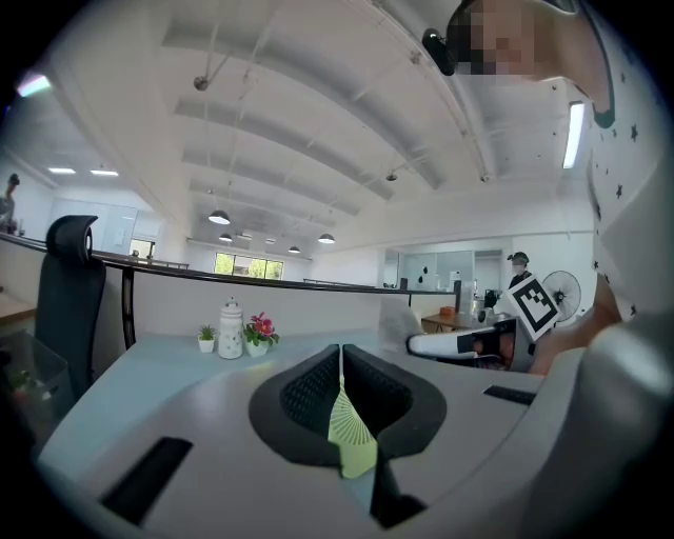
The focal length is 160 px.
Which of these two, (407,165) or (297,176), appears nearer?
(407,165)

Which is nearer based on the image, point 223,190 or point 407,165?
point 407,165

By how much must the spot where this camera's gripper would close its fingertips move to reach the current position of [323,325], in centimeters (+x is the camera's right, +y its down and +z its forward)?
(-8.5, 26.1, 71.1)

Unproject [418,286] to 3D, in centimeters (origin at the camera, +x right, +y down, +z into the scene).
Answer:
(265.3, 64.3, 489.1)

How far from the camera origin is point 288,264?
5.580 metres

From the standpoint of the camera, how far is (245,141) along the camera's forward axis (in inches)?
95.52

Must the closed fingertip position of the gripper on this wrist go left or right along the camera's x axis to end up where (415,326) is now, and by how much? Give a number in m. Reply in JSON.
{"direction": "right", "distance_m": 0.091}

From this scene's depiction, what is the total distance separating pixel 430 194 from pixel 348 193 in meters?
2.261

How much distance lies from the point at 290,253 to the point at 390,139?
185.10 inches

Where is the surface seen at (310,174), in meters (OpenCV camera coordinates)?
(-0.707, -2.356, 3.631)

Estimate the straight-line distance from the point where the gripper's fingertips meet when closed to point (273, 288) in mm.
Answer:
643

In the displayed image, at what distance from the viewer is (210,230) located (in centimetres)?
455.1

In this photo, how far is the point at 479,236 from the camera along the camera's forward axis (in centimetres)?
268.5

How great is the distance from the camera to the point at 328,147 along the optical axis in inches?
113.19

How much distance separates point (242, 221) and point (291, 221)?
1.787 m

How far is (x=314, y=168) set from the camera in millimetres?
3432

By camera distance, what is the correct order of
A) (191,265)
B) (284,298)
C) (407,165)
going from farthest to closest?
(191,265), (407,165), (284,298)

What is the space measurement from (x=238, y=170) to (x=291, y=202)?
1870 millimetres

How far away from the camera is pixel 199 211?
4.162 meters

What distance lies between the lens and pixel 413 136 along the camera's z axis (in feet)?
7.273

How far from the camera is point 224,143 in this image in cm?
233.6

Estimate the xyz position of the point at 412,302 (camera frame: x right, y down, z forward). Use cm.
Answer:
(69.6, 33.2, 139.5)

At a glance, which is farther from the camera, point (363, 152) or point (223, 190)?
point (223, 190)

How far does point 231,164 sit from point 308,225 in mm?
3456

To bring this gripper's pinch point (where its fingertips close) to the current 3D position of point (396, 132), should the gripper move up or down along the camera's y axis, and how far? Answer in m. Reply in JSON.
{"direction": "up", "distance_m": 2.473}

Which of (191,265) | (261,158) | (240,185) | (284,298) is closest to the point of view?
(284,298)

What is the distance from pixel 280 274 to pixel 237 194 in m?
3.008
